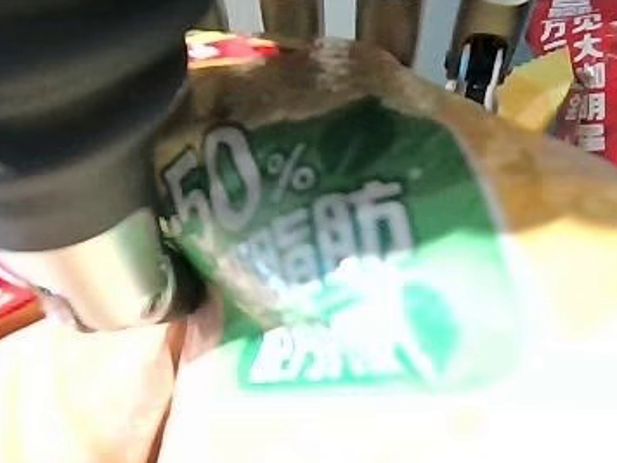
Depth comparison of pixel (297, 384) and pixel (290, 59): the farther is pixel (290, 59).
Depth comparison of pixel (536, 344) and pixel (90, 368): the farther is pixel (90, 368).
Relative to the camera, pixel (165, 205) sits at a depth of 3 inches.
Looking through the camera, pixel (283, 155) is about 3 inches away.
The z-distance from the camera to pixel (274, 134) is 3 inches.
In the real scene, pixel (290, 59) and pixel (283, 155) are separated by 1 inch, point to point.
